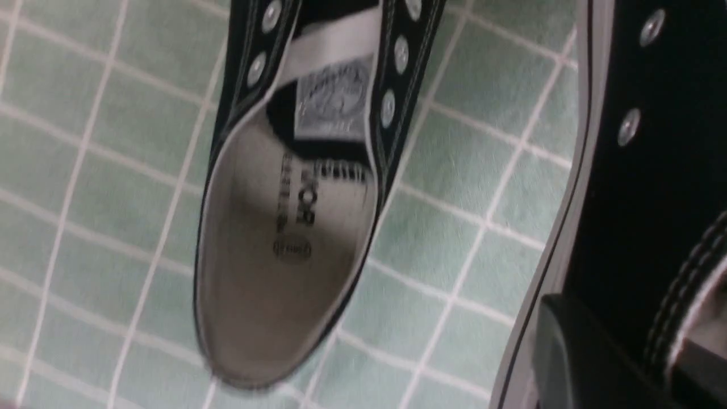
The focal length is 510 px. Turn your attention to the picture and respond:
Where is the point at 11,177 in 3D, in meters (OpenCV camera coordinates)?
(-0.175, -0.016, 0.256)

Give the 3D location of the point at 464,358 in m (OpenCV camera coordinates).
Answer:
(0.050, 0.075, 0.258)

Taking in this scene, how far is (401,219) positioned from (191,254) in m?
0.106

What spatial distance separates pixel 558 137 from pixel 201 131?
6.58 inches

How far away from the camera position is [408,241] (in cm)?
25.0

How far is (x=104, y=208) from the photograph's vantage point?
256 millimetres

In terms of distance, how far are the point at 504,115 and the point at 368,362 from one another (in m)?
0.139

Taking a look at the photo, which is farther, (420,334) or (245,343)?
(420,334)

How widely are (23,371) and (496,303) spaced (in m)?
0.250

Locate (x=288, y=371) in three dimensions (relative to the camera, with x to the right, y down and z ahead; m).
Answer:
(-0.029, 0.062, 0.196)

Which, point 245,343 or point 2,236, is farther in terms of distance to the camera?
point 2,236

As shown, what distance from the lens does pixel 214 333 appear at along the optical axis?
202 mm

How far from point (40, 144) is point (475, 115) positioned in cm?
21.0

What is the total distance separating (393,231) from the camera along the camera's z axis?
250 millimetres

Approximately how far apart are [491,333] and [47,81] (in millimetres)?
247

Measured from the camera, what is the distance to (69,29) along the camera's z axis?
9.50 inches

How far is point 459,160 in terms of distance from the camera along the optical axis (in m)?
0.242

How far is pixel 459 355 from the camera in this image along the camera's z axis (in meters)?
0.258

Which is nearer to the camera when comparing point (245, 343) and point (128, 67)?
point (245, 343)

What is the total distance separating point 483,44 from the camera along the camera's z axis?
0.232 m

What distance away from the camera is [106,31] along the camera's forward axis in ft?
0.789
